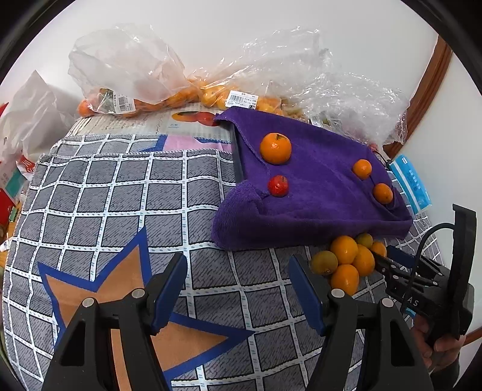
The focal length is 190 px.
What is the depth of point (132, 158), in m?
0.195
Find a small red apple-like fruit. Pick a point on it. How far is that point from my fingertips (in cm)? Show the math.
Where the fingertips would meet: at (237, 257), depth ~ 13.1 cm
Small red apple-like fruit: at (278, 183), depth ~ 19.8 cm
Ahead = object depth - fingertip depth = 19.8 - 13.1 = 6.7 cm
Right of the fingertips ~ 4.5 cm
Down from the fingertips ~ -6.2 cm
Distance = sqrt(ahead**2 + right**2 + down**2) = sqrt(6.7**2 + 4.5**2 + (-6.2)**2) = 10.2 cm
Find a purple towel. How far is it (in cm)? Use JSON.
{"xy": [328, 202], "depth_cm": 22.8}
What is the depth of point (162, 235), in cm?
15.4
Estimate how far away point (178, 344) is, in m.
0.105
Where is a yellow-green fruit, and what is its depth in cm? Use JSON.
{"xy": [323, 262], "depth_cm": 16.1}
